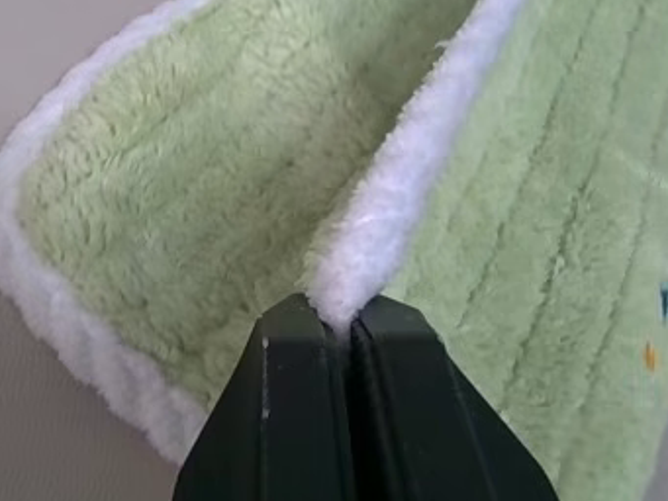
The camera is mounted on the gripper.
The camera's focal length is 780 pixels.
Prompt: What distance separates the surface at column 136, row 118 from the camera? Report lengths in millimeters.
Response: 133

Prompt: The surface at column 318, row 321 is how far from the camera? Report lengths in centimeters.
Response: 8.2

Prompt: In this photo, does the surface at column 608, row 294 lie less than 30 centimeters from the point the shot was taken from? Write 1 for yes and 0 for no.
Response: 1

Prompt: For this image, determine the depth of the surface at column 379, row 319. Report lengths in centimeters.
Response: 8.2

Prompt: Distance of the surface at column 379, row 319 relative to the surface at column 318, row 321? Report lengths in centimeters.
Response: 0.6

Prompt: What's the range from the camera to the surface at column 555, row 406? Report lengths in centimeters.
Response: 13.0

